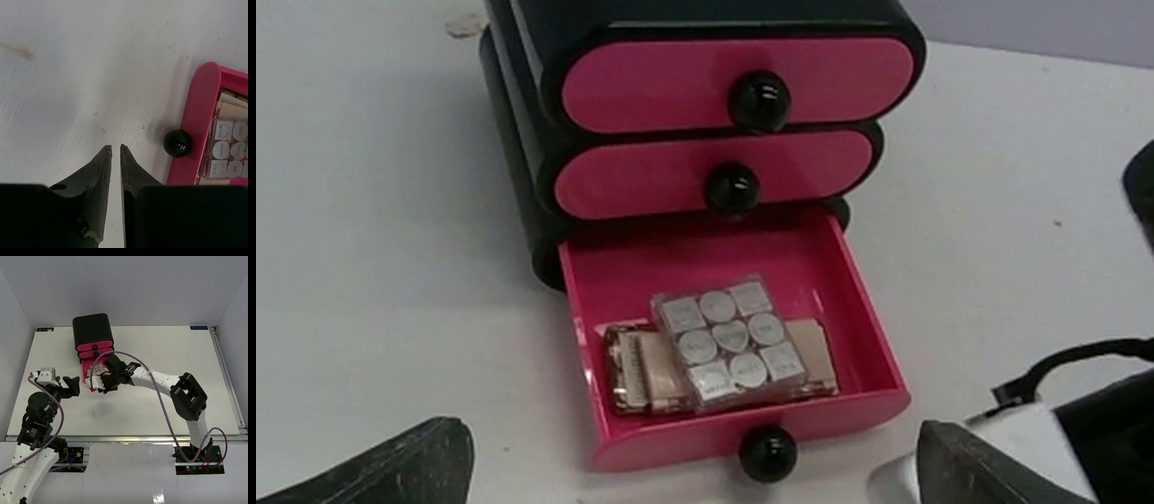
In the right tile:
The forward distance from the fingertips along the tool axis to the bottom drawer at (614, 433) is 0.151 m.
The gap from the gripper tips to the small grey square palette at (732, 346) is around 0.285 m.
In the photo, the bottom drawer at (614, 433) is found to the left of the gripper.
